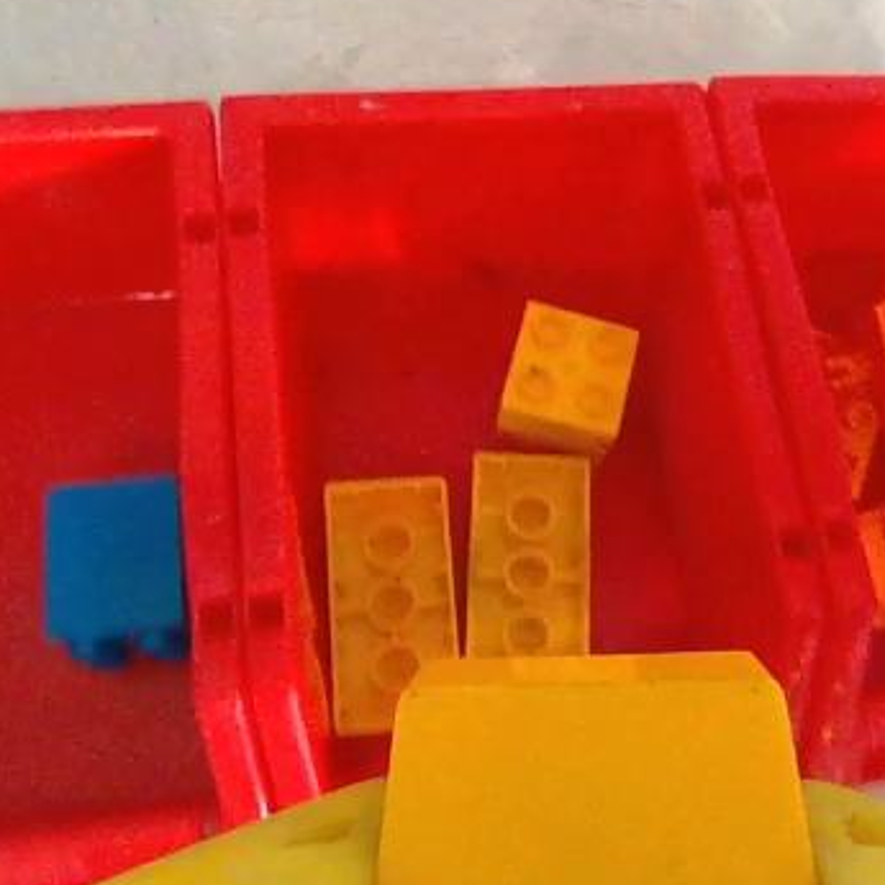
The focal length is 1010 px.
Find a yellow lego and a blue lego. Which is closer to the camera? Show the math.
Yellow lego: pixel (573, 362), depth ≈ 26.7 cm
Blue lego: pixel (119, 601), depth ≈ 23.8 cm
Comparison: 23.8 < 26.7
Answer: blue lego
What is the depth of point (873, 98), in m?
0.262
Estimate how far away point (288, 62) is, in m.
0.332
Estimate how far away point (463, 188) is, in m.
0.270
